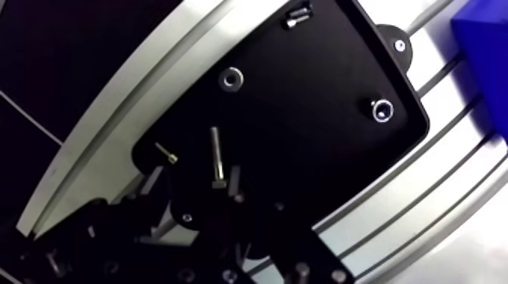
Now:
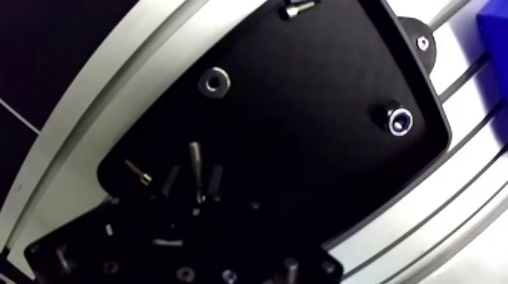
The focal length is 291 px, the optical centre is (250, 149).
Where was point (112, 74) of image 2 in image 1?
[147, 71]
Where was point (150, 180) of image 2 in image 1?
[176, 160]
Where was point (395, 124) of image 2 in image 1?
[379, 113]
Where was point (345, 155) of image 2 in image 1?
[338, 139]
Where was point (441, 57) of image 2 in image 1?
[418, 57]
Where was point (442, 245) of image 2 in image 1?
[433, 228]
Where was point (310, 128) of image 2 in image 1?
[307, 116]
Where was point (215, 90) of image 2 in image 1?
[232, 85]
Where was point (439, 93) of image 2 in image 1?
[417, 86]
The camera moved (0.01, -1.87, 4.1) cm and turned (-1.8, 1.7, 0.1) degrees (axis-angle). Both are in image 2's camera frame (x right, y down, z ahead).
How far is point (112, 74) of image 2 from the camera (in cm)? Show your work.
In image 1: (147, 71)
Lens distortion: too large to triangulate
Depth ≈ 15.6 cm
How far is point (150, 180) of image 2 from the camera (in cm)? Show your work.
In image 1: (176, 160)
Lens distortion: too large to triangulate
Depth ≈ 17.4 cm
